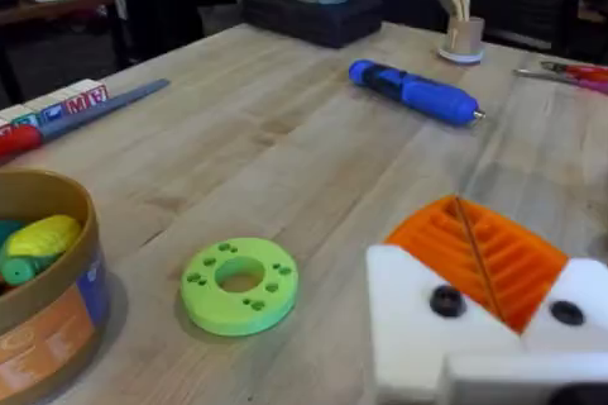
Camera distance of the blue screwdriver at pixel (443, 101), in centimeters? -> About 60.0 cm.
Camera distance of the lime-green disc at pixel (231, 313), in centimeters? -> About 32.8 cm.
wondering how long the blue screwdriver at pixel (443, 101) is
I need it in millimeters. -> Probably 211 mm.
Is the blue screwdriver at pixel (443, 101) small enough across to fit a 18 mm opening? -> no
